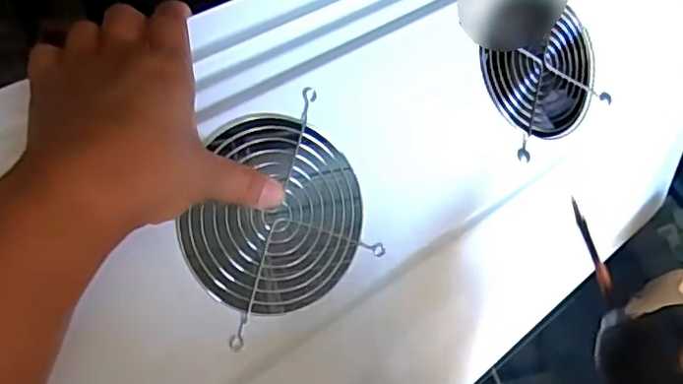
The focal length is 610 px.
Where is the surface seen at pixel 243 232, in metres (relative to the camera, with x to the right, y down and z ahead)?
(-0.054, 0.023, 0.339)

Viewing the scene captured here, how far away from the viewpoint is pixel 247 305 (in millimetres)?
340

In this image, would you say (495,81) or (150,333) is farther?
(495,81)

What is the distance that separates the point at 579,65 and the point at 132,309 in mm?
367

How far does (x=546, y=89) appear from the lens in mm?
466

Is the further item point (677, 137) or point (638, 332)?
point (677, 137)

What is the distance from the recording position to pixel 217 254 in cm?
33.3

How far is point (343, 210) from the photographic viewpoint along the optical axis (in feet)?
1.207

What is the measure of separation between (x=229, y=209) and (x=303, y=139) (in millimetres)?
61

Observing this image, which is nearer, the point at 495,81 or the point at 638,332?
the point at 638,332

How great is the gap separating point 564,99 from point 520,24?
7.4 cm

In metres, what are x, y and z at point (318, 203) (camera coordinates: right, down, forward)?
(-0.014, 0.007, 0.360)

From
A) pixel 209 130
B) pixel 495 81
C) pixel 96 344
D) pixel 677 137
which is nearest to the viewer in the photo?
pixel 96 344

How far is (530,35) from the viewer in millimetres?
442

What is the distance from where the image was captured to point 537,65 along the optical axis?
454 millimetres

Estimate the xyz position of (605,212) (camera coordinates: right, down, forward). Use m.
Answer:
(0.282, 0.022, 0.651)

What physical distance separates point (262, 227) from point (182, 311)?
62mm

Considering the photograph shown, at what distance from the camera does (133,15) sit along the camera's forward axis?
1.042 ft

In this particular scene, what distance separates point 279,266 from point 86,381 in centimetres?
11.5

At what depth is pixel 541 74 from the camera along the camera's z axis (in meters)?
0.460

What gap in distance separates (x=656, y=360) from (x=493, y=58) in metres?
0.236

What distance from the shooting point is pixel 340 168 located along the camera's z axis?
0.367 m

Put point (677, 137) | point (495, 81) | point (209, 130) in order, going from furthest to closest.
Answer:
point (677, 137) → point (495, 81) → point (209, 130)
